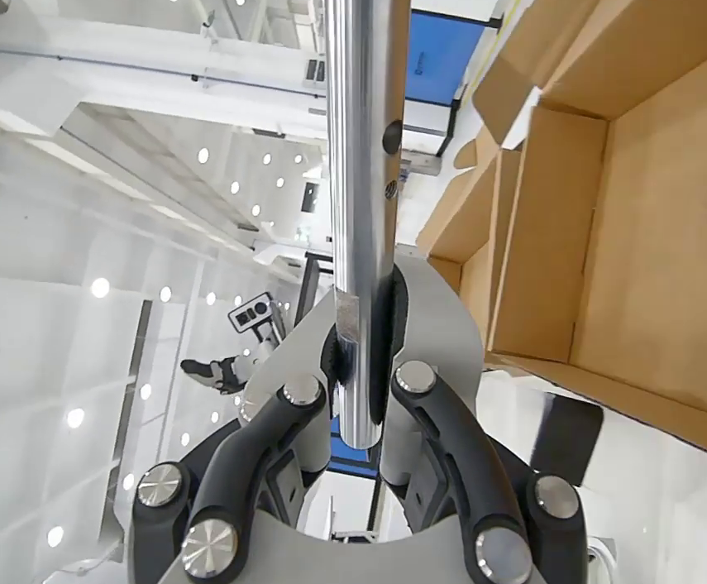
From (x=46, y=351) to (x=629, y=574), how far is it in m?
4.86

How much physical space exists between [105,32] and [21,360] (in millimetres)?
2949

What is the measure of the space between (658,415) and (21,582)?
529.6cm

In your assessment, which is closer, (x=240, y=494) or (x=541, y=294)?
(x=240, y=494)

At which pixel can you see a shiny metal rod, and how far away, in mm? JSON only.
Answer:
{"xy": [360, 102], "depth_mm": 74}

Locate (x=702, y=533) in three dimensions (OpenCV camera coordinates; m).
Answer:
(0.162, 0.113, 0.171)

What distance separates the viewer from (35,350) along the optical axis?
383.7 centimetres

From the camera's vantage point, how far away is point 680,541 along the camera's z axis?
183mm

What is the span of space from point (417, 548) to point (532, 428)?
347 millimetres

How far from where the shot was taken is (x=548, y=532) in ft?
0.21

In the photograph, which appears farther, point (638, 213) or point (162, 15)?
point (162, 15)

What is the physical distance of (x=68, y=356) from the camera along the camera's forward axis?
4148 mm

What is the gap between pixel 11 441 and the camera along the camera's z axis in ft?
11.77

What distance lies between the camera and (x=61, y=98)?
3.32m

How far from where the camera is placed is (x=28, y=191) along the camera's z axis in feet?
12.10

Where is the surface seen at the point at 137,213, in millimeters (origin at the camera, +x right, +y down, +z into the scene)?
(-2554, -889, 4818)

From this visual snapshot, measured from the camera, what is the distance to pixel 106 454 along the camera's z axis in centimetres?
455.7
